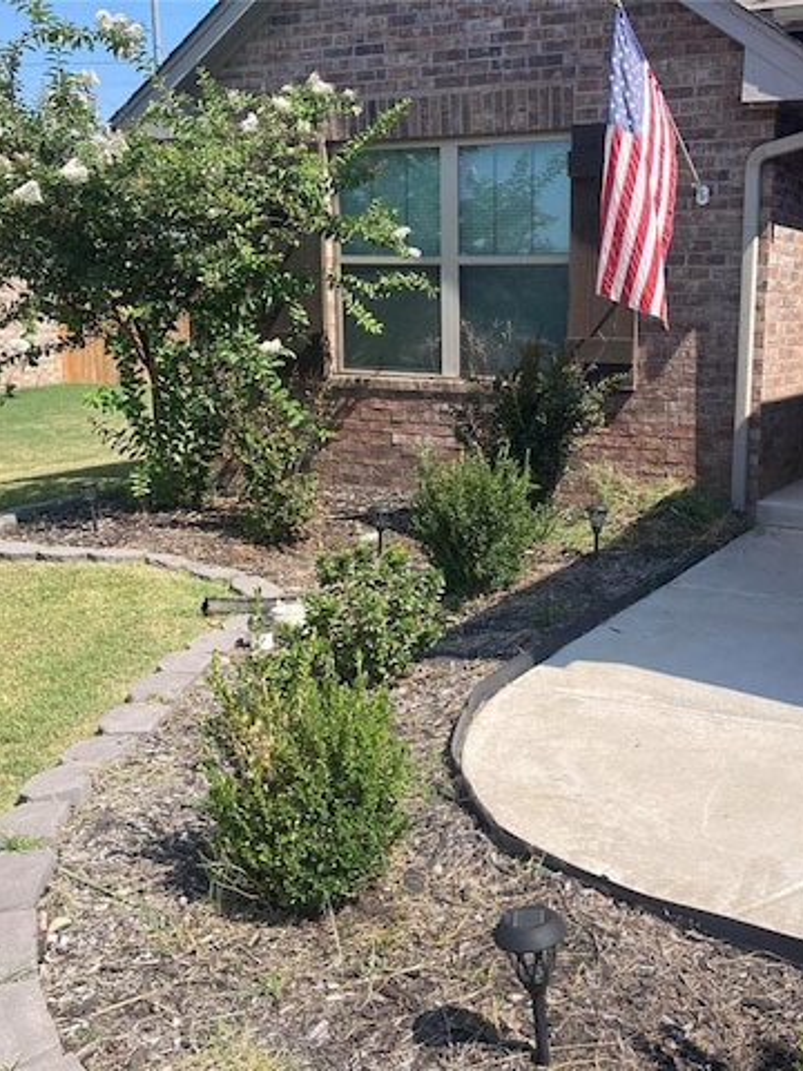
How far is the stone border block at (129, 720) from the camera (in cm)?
416.4
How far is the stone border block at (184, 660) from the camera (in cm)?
478.5
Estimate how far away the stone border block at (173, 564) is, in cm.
643.0
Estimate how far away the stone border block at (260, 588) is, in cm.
599.0
